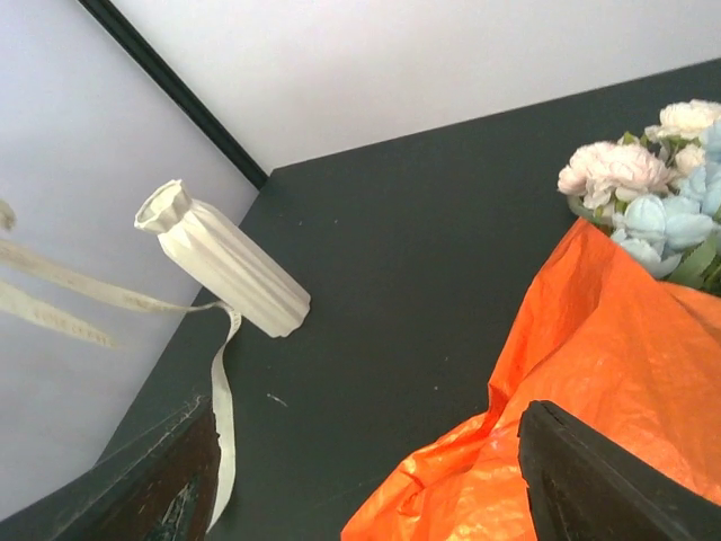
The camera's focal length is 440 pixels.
Input: the depth at the spot at (x=594, y=54)? [centimeters] Round it.
Output: 54
Input: Tell me the distance between the camera and the spot at (x=364, y=493). [centimeters] Round it.
Output: 41
Input: Checking: how far is the spot at (x=682, y=216) from the spot at (x=304, y=117)? [centimeters] Round it.
Output: 65
Input: Length of the straight line joining the spot at (x=293, y=508) and the spot at (x=433, y=269)? [centimeters] Round it.
Output: 30
Input: i need the depth for the spot at (x=622, y=237)
[centimeters] Round it.
Output: 31
Input: From where this photo was taken, how far away is the spot at (x=304, y=117)? [centimeters] Round it.
Output: 81
Input: Tell me: the spot at (x=293, y=508) or the spot at (x=433, y=269), which is nearer the camera?
Output: spot at (x=293, y=508)
Input: Checking: how far is the spot at (x=682, y=216) from my camera right now? [centimeters] Round it.
Output: 30
